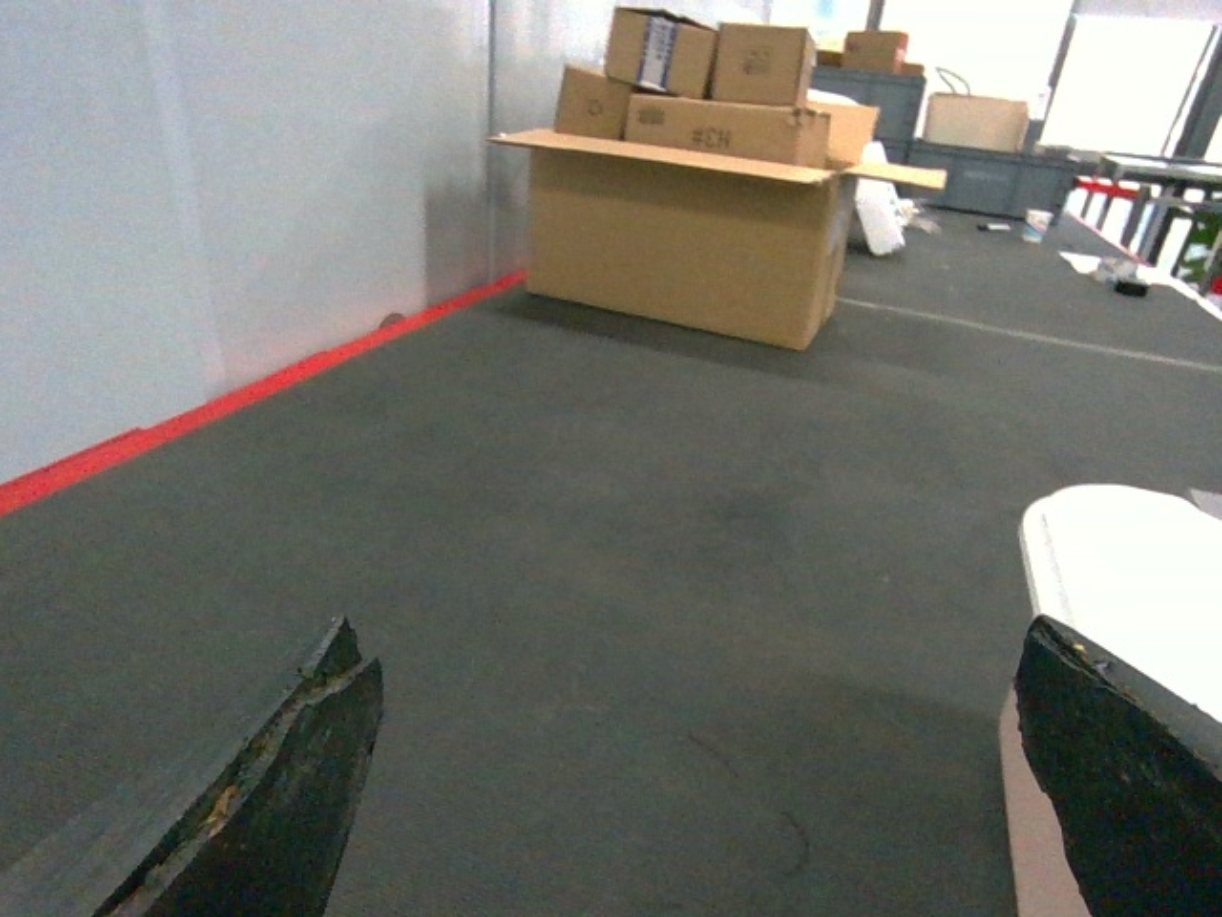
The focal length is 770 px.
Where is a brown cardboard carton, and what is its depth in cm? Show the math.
Position in the image: (766, 62)
Opposite edges: (716, 61), (813, 68)
Size in the image = √((813 - 716)² + (68 - 61)²) = 97 px
Physical size ≈ 13.7 cm
Distance from the camera = focal length × physical size / size in the image = 770 × 13.7 / 97 = 108.8 cm
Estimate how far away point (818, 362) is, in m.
1.079
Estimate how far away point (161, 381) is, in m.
0.765
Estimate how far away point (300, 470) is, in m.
0.691
